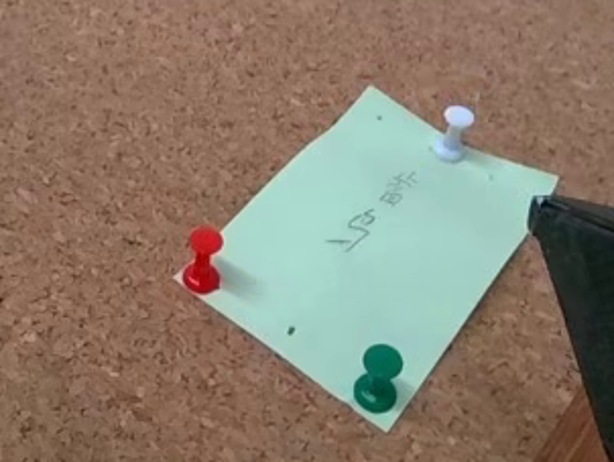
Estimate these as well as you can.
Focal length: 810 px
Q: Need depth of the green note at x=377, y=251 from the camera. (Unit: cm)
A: Approximately 16.9 cm.
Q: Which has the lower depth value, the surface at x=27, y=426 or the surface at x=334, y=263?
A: The surface at x=27, y=426.
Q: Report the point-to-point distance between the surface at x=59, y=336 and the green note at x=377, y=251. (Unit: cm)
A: Approximately 6.6 cm.
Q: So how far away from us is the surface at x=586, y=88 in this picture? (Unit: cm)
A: Approximately 21.5 cm.
